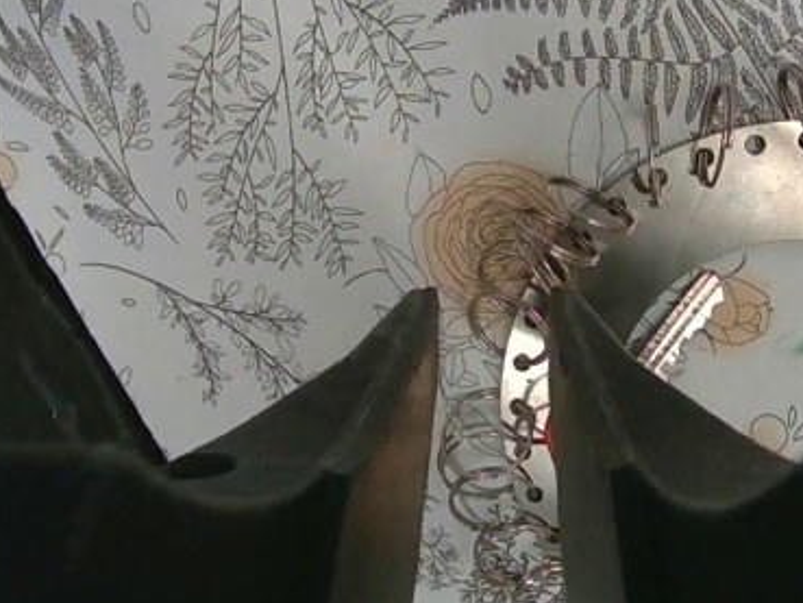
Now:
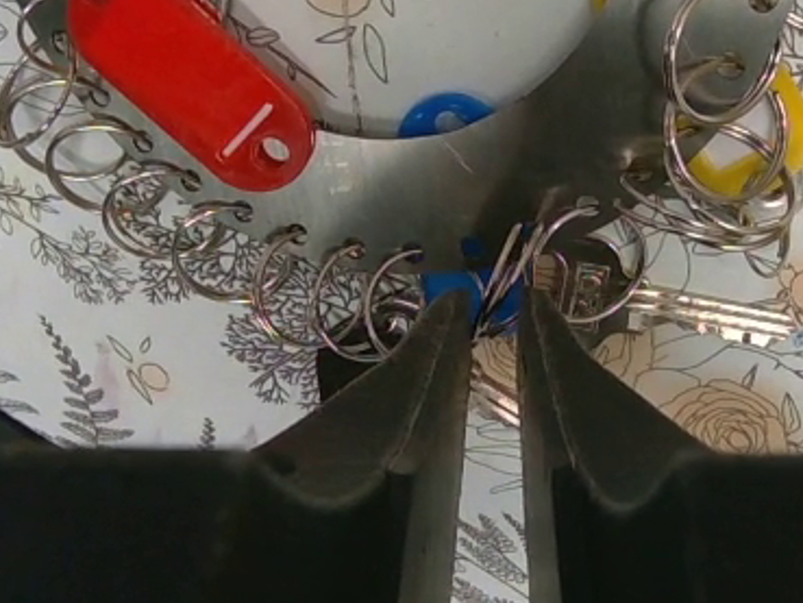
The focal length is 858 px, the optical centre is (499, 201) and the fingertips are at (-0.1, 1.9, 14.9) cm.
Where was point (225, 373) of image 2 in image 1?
out of view
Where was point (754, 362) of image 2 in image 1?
out of view
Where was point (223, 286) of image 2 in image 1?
out of view
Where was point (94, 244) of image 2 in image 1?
[443, 543]
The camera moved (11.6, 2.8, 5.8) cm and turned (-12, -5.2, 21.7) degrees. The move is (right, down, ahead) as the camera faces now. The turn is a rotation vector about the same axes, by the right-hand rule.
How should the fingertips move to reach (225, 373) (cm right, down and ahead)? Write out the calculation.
Same point in image 1: out of view, so can't triangulate
Depth by eye ≈ 18.8 cm
Right of the camera = (x - centre x) · depth / focal length = (225 - 499) · 18.8 / 858 = -6.0 cm
Down from the camera = (y - centre y) · depth / focal length = (373 - 201) · 18.8 / 858 = 3.8 cm
From the fingertips = (right, down, depth) - fingertips = (-6.0, 3.8, 18.8) - (-0.1, 1.9, 14.9) = (-5.9, 1.9, 3.9) cm
Between the fingers? no
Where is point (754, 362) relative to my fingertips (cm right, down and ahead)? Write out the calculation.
Same point in image 1: out of view, so can't triangulate
Depth by eye ≈ 16.5 cm
Right of the camera = (x - centre x) · depth / focal length = (754 - 499) · 16.5 / 858 = 4.9 cm
Down from the camera = (y - centre y) · depth / focal length = (362 - 201) · 16.5 / 858 = 3.1 cm
From the fingertips = (right, down, depth) - fingertips = (4.9, 3.1, 16.5) - (-0.1, 1.9, 14.9) = (5.0, 1.2, 1.6) cm
Between the fingers? no
